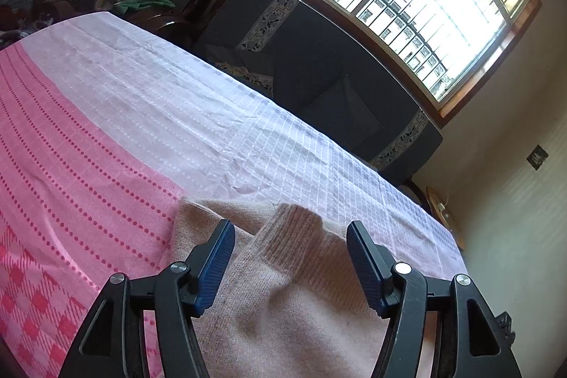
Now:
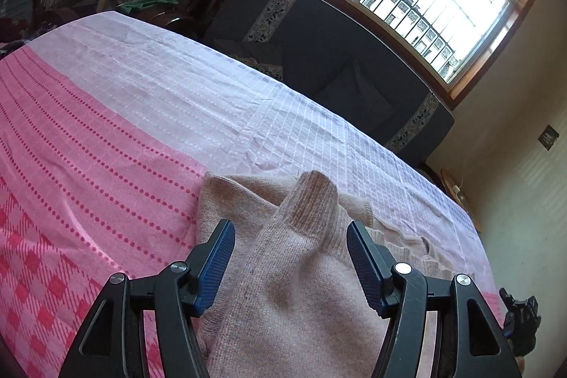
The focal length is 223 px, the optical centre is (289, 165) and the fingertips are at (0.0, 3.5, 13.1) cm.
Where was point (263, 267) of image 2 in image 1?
[235, 299]
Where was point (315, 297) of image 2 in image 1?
[284, 326]
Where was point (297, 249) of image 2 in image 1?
[269, 283]
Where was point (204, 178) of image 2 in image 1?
[180, 203]
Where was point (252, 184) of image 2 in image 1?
[228, 210]
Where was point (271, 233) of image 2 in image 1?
[245, 265]
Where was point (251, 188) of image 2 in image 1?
[226, 214]
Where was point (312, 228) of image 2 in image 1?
[284, 264]
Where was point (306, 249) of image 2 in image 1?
[278, 283]
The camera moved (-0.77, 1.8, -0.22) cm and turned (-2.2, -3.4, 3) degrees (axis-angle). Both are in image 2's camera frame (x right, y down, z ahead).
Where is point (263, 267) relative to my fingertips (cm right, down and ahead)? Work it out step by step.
Match in image 1: (235, 299)
Lens distortion: too large to triangulate
Depth by eye ≈ 12.4 cm
Right of the camera ≈ -1.6 cm
Down from the camera ≈ 6.2 cm
Offset = (right, down, depth) - fingertips = (-1.6, 6.2, 12.4) - (0.0, 3.5, 13.1) = (-1.6, 2.7, -0.7) cm
Between the fingers? no
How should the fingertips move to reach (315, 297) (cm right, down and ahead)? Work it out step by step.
Match in image 1: (284, 326)
Lens distortion: too large to triangulate
Depth by eye ≈ 13.8 cm
Right of the camera ≈ 1.8 cm
Down from the camera ≈ 9.4 cm
Offset = (right, down, depth) - fingertips = (1.8, 9.4, 13.8) - (0.0, 3.5, 13.1) = (1.8, 5.9, 0.7) cm
Between the fingers? no
